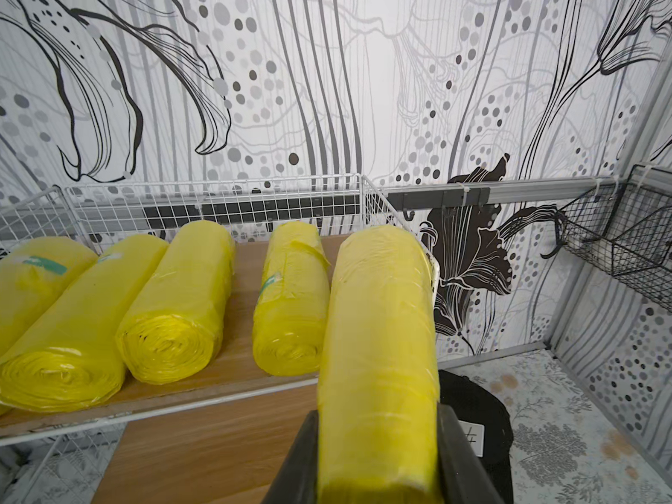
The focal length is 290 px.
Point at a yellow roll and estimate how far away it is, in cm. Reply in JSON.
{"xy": [377, 399], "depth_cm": 7.9}
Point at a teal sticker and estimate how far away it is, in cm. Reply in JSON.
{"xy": [50, 265], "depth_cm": 20.4}
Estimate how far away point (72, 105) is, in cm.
33.6
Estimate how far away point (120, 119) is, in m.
0.353
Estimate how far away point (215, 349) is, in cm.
18.2
